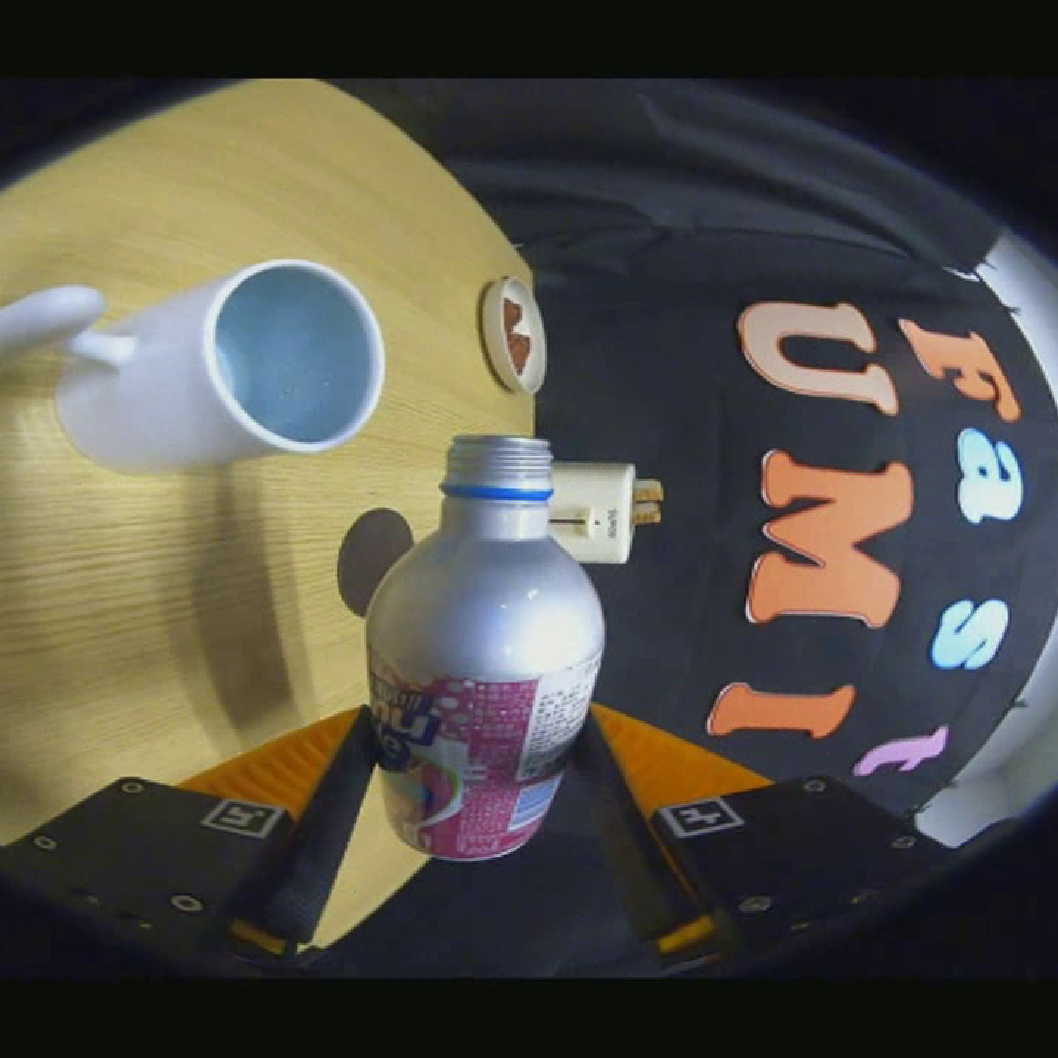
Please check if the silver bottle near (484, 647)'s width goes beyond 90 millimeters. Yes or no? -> No.
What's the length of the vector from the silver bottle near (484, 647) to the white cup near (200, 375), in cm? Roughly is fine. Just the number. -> 11
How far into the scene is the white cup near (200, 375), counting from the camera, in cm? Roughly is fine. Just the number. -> 10
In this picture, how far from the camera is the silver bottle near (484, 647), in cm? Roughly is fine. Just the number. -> 11
